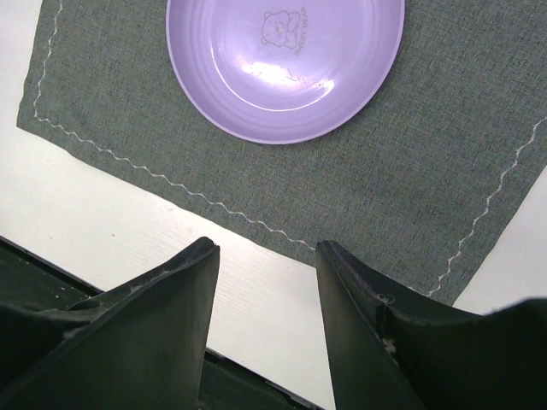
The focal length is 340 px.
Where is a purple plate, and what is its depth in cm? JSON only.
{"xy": [279, 72], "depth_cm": 30.2}
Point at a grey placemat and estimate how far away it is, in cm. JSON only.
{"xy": [419, 184], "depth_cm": 29.8}
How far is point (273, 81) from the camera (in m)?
0.305
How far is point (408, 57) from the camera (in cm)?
28.3
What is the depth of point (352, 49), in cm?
28.6
